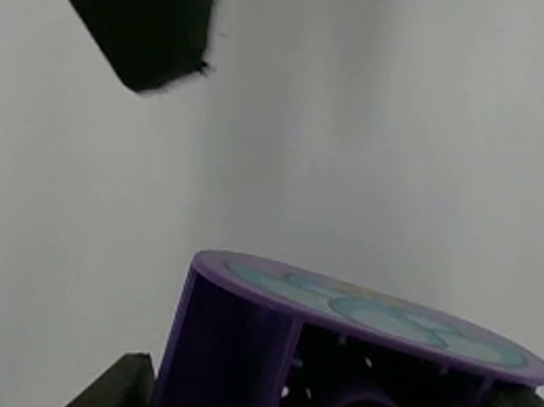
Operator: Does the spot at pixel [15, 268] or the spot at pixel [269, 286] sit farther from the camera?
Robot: spot at pixel [15, 268]
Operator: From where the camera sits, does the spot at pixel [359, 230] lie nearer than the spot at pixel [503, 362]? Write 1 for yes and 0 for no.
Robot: 0
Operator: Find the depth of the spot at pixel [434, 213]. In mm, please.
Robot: 369
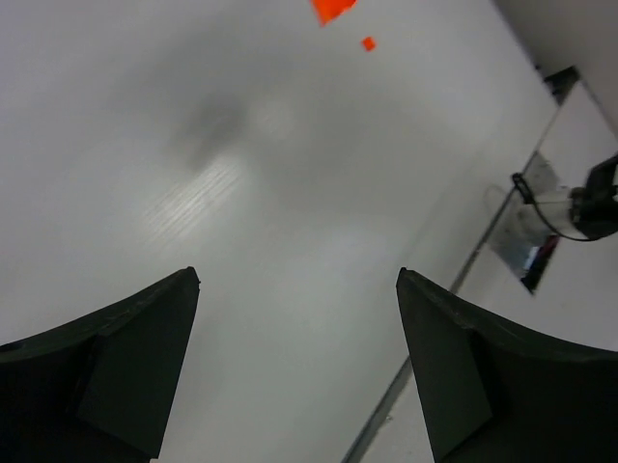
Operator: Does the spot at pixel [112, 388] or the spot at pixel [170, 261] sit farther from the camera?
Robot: spot at pixel [170, 261]
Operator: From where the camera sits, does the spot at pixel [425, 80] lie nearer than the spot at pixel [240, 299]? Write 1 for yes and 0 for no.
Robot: 0
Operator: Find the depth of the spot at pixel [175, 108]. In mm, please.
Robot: 384
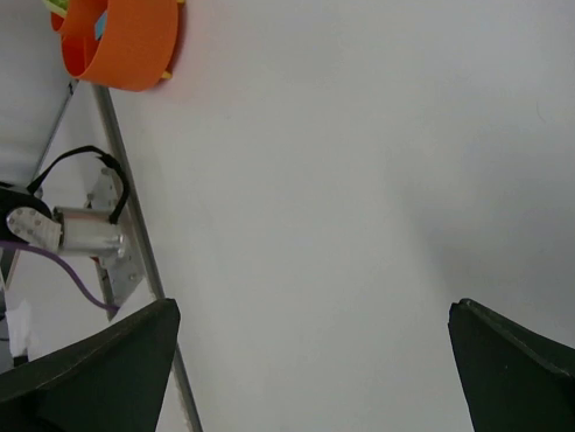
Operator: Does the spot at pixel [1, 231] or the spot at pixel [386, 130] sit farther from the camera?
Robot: spot at pixel [1, 231]
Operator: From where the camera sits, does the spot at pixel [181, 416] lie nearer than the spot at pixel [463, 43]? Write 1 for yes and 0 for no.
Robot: 0
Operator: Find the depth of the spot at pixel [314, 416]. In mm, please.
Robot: 371
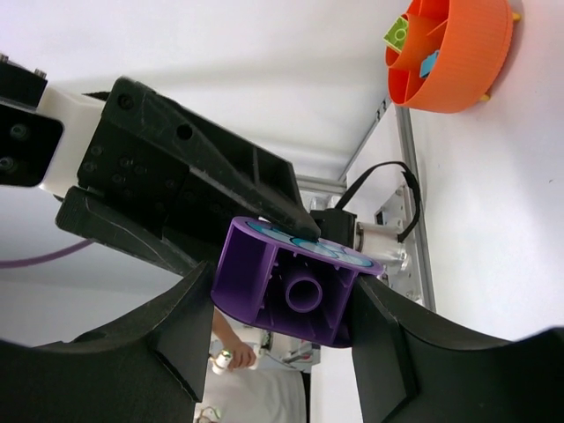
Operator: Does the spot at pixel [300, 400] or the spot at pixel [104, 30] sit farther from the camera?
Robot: spot at pixel [300, 400]
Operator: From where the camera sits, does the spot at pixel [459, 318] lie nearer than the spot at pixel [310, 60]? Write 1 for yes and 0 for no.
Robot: 1
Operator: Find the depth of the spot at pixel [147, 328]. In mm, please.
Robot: 77
